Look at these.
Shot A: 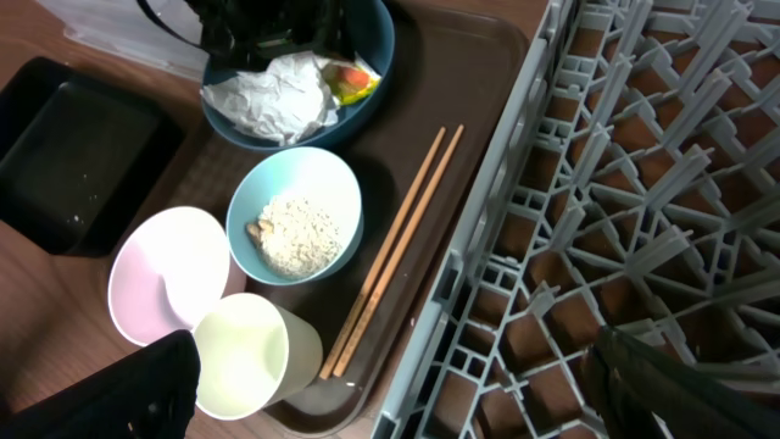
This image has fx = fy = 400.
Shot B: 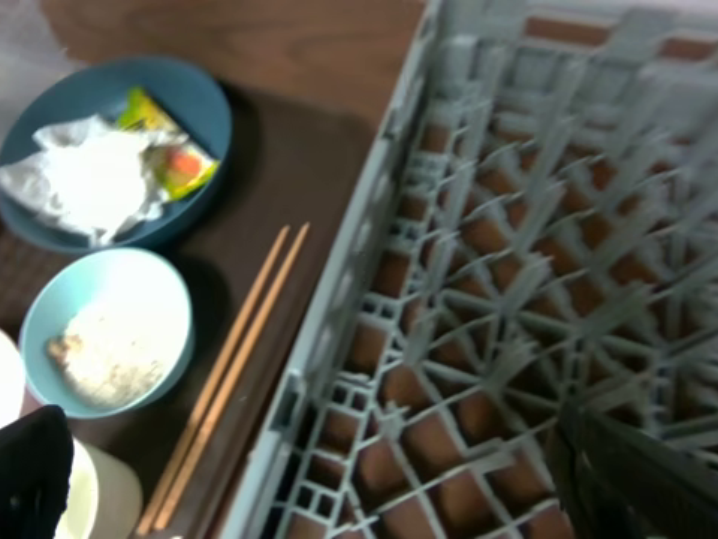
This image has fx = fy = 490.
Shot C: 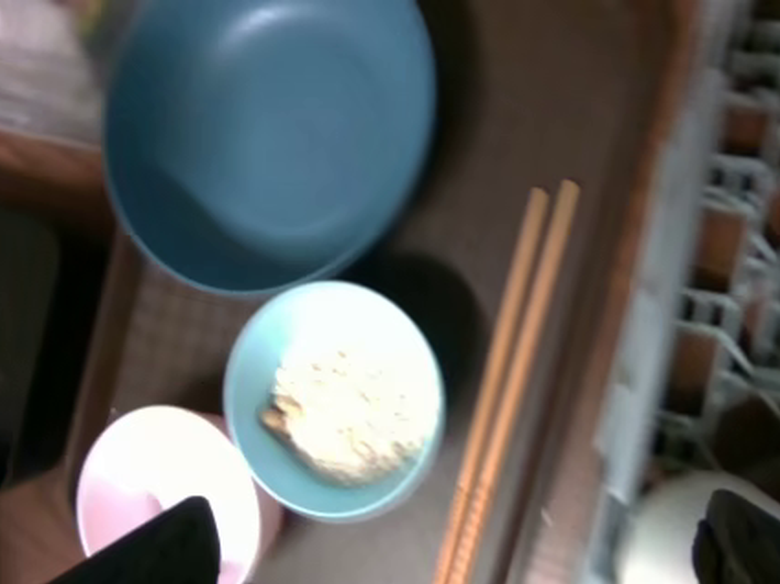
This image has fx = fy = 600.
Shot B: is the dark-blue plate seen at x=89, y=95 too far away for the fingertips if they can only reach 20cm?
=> Yes
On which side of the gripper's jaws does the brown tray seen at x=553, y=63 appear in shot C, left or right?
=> right
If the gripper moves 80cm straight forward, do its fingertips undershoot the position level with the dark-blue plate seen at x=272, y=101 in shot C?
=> No
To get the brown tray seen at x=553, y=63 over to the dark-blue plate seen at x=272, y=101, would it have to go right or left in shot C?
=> left
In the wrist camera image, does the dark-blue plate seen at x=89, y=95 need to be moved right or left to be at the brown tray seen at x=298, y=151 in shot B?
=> right
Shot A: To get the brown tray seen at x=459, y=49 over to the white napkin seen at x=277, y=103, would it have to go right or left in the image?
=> left
